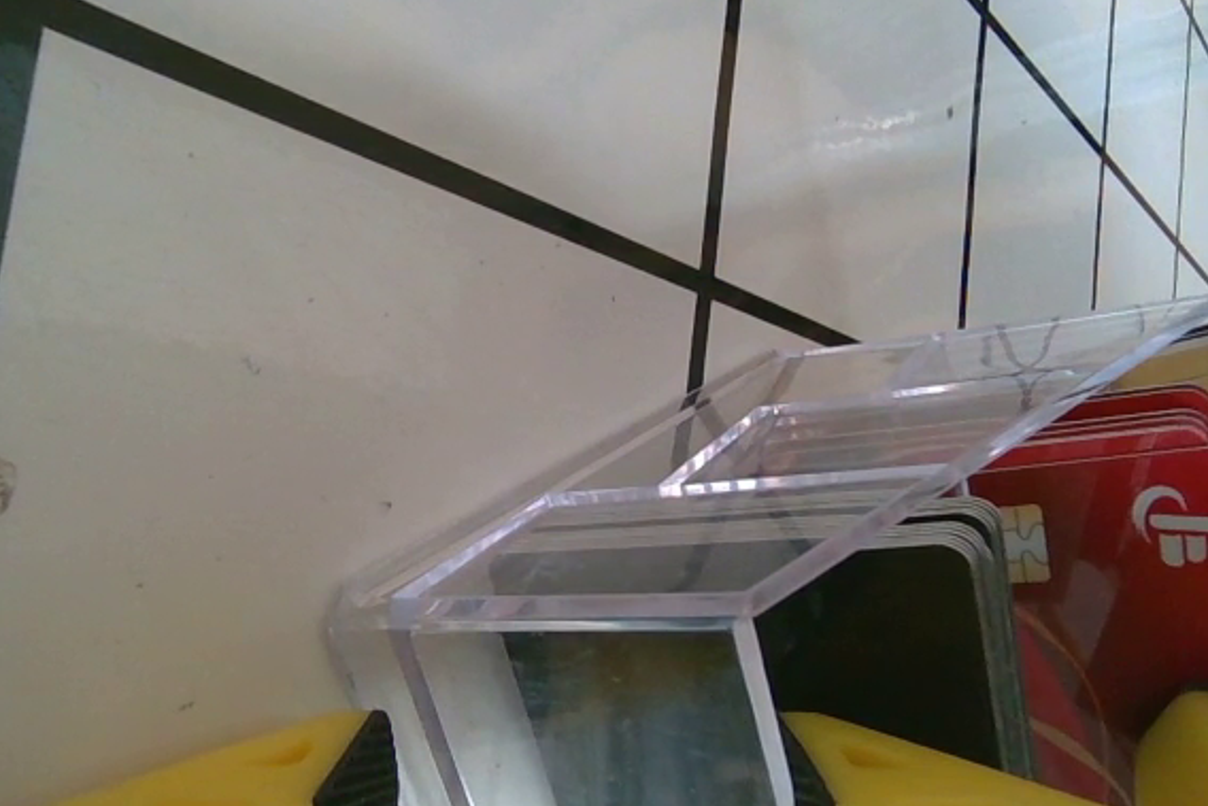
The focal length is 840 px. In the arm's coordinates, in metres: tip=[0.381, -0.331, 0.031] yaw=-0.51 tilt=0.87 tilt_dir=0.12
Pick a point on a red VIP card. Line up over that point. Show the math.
Red VIP card: pixel (1134, 536)
Where the gripper would land: (574, 751)
Offset right in the picture ≈ 0.049 m
Offset up in the picture ≈ 0.023 m
Picture right, in the arm's axes = (cos(yaw), sin(yaw)) = (cos(-0.51), sin(-0.51)) = (0.873, -0.488)
Picture up, in the arm's axes = (-sin(yaw), cos(yaw)) = (0.488, 0.873)
Move = offset right · picture right + offset up · picture up = 0.049 · (0.873, -0.488) + 0.023 · (0.488, 0.873) = (0.054, -0.004) m
New position = tip + move = (0.381, -0.331) + (0.054, -0.004) = (0.435, -0.335) m
Length of the move = √(0.054² + (-0.004)²) = 0.054 m
Lined up before the move (within 0.02 m)? 0.054 ≥ 0.02, so no
